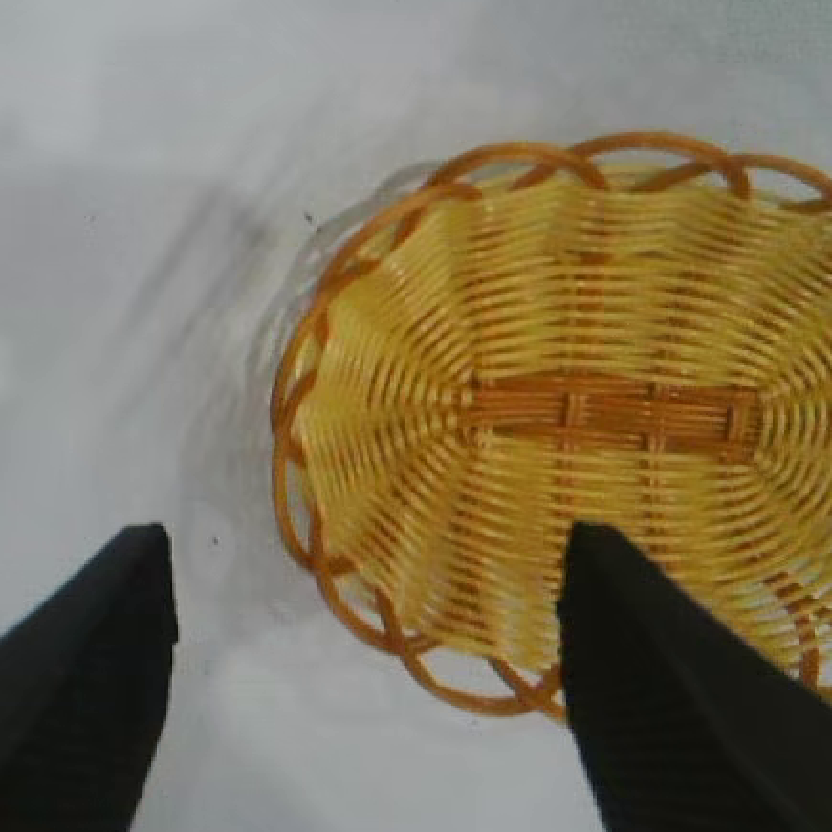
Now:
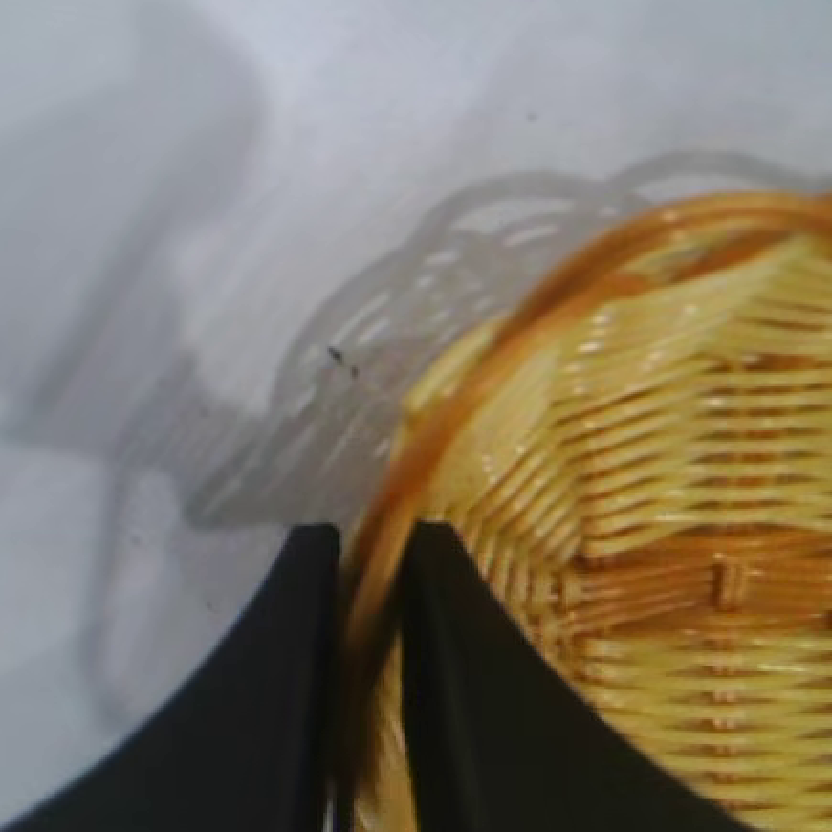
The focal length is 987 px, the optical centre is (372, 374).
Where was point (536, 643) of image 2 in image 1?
[443, 431]
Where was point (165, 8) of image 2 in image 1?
[207, 37]
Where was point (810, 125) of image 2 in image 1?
[619, 104]
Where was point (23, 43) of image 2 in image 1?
[127, 58]
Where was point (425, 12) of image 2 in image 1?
[362, 37]
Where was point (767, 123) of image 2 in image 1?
[590, 103]
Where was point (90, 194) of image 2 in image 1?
[163, 145]
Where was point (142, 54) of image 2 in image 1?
[194, 63]
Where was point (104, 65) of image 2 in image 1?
[172, 70]
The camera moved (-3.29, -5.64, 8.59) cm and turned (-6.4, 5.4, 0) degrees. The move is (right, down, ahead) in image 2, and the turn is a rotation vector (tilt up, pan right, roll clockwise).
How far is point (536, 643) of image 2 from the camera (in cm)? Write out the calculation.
In image 1: (443, 431)
Lens distortion: small
Without the rotation = (443, 431) rotated by (6.4, -5.4, 0) degrees = (350, 321)
Disparity in y = 321 - 643 = -322 px
Pixels from centre = 321 - 374 = -53 px
Depth = (focal length * move down - pixels from centre * move ahead) / disparity = (987 * (-5.64) - (-53) * 8.59) / (-322) = (-5566.68 - (-455.27)) / (-322) = -5111.41 / (-322) = 15.9 cm
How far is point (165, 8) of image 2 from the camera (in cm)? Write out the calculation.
In image 1: (207, 37)
Lens distortion: small
Without the rotation = (207, 37) rotated by (6.4, -5.4, 0) degrees = (99, -100)
Disparity in y = -100 - 8 = -108 px
Pixels from centre = -100 - 374 = -474 px
Depth = (focal length * move down - pixels from centre * move ahead) / disparity = (987 * (-5.64) - (-474) * 8.59) / (-108) = (-5566.68 - (-4071.66)) / (-108) = -1495.02 / (-108) = 13.8 cm
